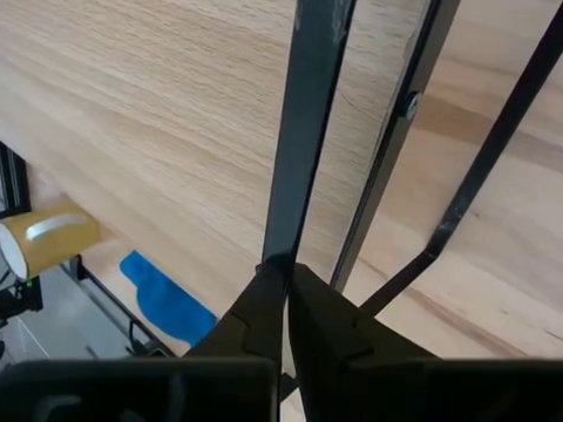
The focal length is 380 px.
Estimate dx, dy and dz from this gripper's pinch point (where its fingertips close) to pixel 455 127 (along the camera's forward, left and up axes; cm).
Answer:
(15.2, -11.3, 7.5)

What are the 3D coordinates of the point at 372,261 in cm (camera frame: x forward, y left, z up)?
(32.6, -7.5, -4.3)

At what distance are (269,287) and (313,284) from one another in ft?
0.035

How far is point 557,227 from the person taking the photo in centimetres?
24.7

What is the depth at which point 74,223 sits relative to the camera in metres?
0.530

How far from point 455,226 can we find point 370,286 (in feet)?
0.296

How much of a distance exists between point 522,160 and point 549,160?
0.013 m

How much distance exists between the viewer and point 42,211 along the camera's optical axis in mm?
526

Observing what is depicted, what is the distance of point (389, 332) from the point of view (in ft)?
0.227

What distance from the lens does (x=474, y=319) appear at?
0.959 ft

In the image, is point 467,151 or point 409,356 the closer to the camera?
point 409,356

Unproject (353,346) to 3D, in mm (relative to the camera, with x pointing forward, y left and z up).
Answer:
(63, -12, -22)

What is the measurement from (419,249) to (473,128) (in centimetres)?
9.6

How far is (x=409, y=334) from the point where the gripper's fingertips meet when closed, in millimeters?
255

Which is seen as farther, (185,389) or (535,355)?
(535,355)

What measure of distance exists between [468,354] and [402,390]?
0.994 ft

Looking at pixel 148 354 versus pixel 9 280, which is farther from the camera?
pixel 9 280

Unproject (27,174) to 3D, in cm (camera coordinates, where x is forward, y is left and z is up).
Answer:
(69.5, 49.0, 7.1)

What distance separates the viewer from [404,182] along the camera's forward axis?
0.292 metres

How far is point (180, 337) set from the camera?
49.9 centimetres

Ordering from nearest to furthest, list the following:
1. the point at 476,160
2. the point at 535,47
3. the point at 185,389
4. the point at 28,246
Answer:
the point at 185,389
the point at 535,47
the point at 476,160
the point at 28,246

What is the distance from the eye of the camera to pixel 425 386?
40 mm

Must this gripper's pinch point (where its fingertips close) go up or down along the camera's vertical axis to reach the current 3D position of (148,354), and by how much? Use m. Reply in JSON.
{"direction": "down", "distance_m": 0.206}

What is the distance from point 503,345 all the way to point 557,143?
0.146m

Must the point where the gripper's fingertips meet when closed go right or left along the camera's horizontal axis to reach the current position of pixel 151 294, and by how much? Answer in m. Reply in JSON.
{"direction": "left", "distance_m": 0.180}

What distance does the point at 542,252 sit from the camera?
255 mm

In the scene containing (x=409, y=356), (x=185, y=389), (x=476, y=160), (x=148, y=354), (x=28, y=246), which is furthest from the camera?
(x=148, y=354)
